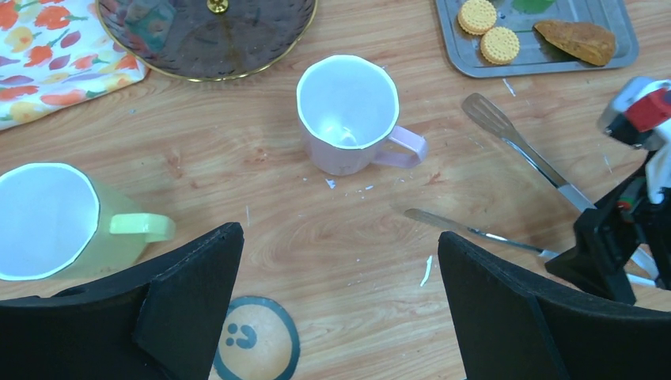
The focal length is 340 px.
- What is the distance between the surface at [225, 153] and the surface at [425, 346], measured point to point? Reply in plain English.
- Looks like 11.4 inches.
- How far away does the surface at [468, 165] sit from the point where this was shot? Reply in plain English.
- It's about 15.3 inches away.
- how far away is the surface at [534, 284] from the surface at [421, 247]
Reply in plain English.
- Roughly 11.1 inches.
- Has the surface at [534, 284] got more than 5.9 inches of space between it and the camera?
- No
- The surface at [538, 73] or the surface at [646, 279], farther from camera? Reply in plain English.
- The surface at [538, 73] is the more distant one.
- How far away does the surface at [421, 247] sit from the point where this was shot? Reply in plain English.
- 14.3 inches.
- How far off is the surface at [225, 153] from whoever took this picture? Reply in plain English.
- The depth is 14.6 inches.
